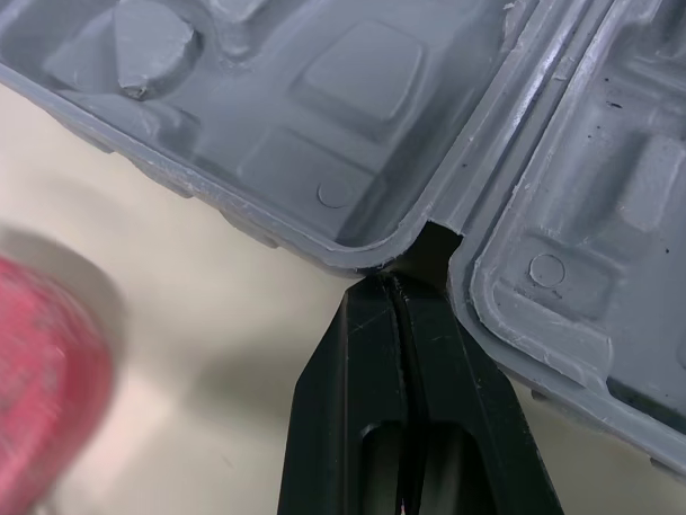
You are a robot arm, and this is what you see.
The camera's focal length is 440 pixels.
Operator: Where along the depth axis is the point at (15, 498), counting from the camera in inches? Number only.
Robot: 3.6
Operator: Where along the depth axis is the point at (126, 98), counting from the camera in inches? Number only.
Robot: 4.4
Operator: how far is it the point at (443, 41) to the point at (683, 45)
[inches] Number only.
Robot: 2.5
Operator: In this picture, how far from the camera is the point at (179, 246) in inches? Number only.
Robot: 4.4
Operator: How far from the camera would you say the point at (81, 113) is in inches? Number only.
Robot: 4.0
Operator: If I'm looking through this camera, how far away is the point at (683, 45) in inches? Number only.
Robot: 4.5
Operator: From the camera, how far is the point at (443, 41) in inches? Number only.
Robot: 4.8
